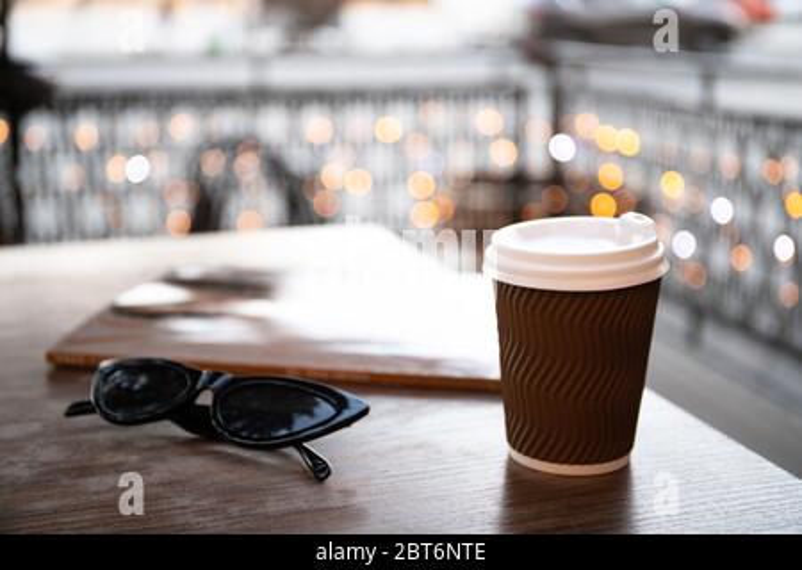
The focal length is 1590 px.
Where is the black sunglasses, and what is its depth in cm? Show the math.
Position in the image: (229, 405)
Endpoints: (93, 387), (364, 415)
Apparent size = sqrt((364 - 93)^2 + (415 - 387)^2) = 272 px
True size ≈ 13.6 cm
Depth = focal length * true size / apparent size = 1590 * 13.6 / 272 = 79.5 cm
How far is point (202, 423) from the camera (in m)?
0.80
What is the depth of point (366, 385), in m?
0.87
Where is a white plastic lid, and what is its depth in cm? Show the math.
Position in the image: (578, 253)
Endpoints: (485, 257), (663, 250)
Apparent size = sqrt((663 - 485)^2 + (257 - 250)^2) = 178 px
True size ≈ 8.1 cm
Depth = focal length * true size / apparent size = 1590 * 8.1 / 178 = 72.4 cm
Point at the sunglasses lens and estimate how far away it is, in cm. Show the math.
Position in the image: (270, 410)
Endpoints: (218, 412), (335, 408)
Apparent size = sqrt((335 - 218)^2 + (412 - 408)^2) = 117 px
True size ≈ 5.8 cm
Depth = focal length * true size / apparent size = 1590 * 5.8 / 117 = 78.8 cm
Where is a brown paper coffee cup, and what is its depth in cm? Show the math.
Position in the image: (574, 339)
Endpoints: (567, 474), (581, 218)
Apparent size = sqrt((581 - 567)^2 + (474 - 218)^2) = 256 px
True size ≈ 11.8 cm
Depth = focal length * true size / apparent size = 1590 * 11.8 / 256 = 73.3 cm
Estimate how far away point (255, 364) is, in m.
0.88
